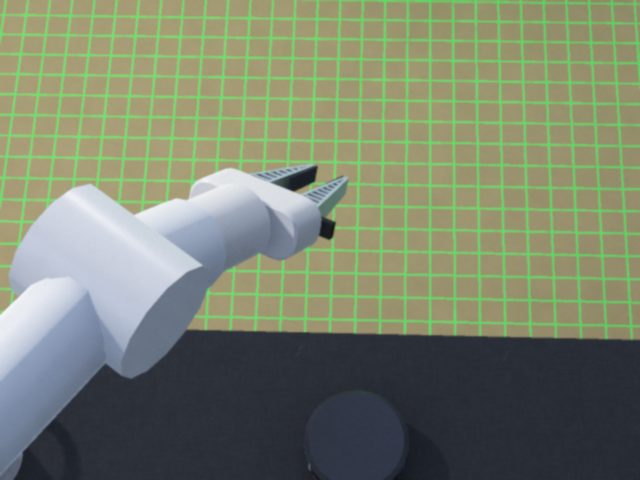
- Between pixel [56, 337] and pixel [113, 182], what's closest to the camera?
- Pixel [56, 337].
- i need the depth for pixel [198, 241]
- About 29.2 in.
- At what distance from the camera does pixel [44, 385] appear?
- About 26.1 in.
